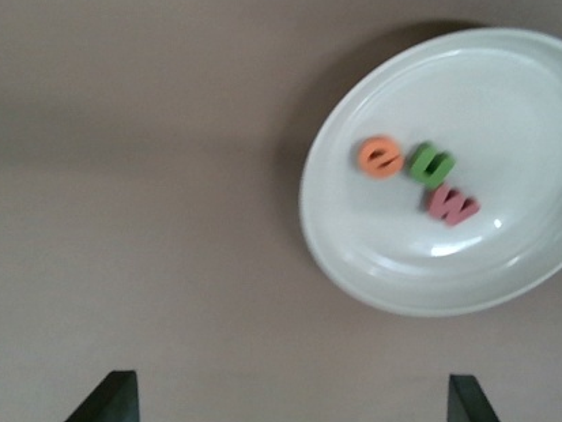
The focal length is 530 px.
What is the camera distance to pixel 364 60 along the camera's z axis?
288mm

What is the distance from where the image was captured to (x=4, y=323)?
393 millimetres

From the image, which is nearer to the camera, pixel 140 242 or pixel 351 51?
pixel 351 51

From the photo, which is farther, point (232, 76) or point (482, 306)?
point (482, 306)

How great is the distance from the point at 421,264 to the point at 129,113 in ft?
0.700

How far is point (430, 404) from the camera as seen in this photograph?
0.459 metres

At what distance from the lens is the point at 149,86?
0.296 meters

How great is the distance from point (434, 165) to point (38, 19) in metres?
0.231

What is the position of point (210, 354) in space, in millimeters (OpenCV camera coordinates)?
(-54, 110, 416)

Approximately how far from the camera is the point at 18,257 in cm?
36.0

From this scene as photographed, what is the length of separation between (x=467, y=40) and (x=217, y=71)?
0.135 m

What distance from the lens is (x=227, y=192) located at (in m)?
0.335

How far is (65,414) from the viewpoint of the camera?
451 mm

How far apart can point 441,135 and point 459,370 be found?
0.227 m

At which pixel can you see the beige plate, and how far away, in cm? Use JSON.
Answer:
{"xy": [547, 109], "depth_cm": 29.7}

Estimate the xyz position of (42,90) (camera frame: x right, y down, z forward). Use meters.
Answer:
(-0.129, -0.066, 0.297)

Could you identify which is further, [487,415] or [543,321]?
[543,321]

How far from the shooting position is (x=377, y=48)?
11.17 inches
